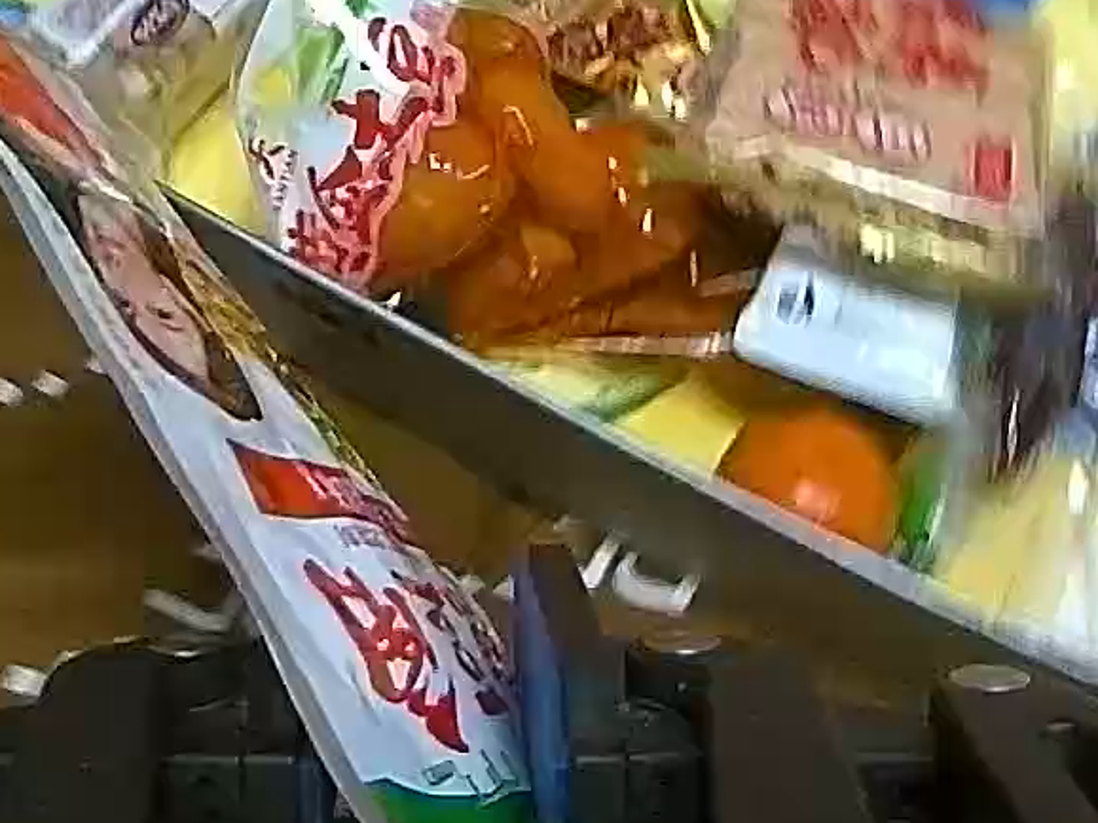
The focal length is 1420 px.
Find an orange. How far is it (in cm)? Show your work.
Location: (822, 463)
Opposite edges: (743, 423), (898, 500)
Span in pixels = sqrt((898 - 743)^2 + (500 - 423)^2) = 173 px
Real span: about 3.1 cm
Depth = focal length * real span / span in pixels = 1420 * 3.1 / 173 = 25.4 cm
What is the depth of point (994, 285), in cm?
25.7
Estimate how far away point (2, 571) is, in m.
0.221
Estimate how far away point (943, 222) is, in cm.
25.9
